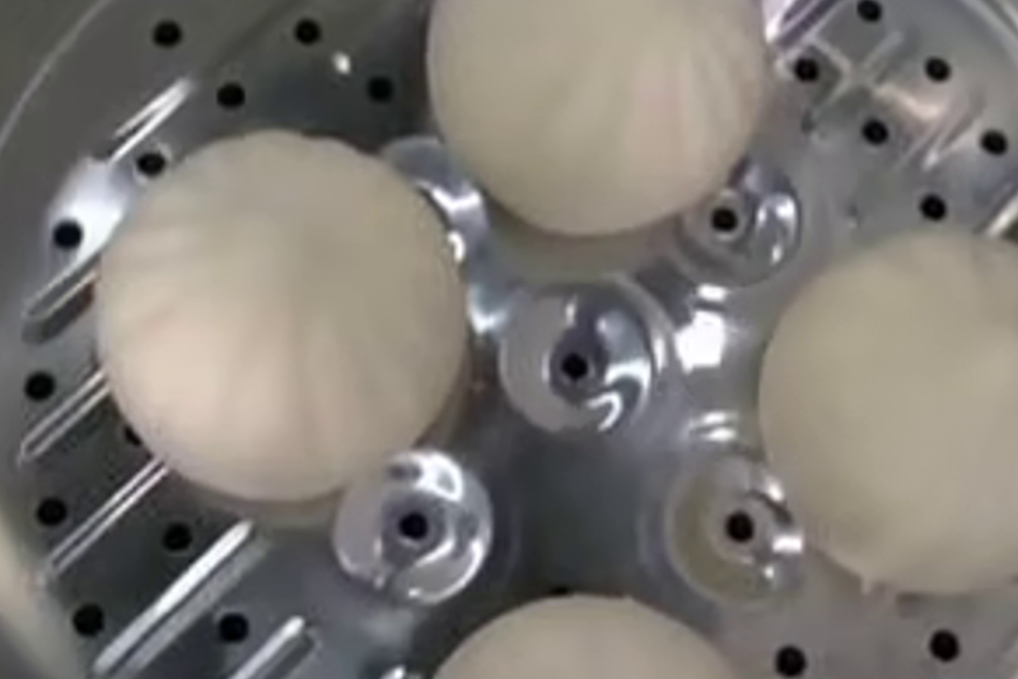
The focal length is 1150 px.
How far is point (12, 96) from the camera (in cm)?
25.5
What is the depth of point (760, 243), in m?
0.270
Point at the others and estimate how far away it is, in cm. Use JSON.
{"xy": [281, 313], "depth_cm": 21.0}
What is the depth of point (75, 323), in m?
0.255
